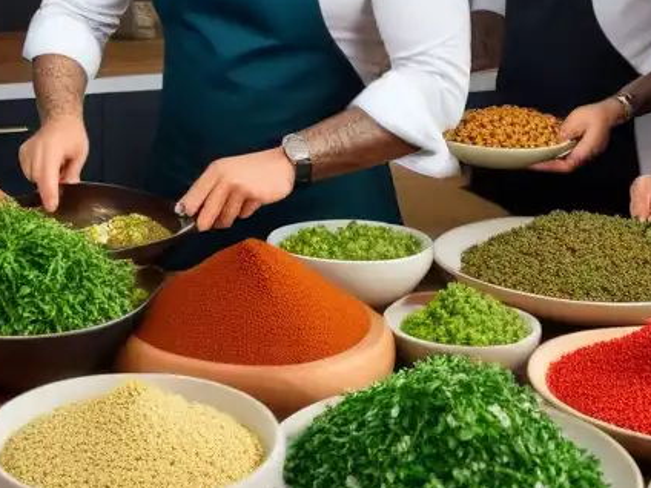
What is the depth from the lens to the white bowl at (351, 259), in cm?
191.6
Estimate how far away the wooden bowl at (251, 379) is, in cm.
157.8
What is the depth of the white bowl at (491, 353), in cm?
169.8
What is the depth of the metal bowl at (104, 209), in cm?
218.8
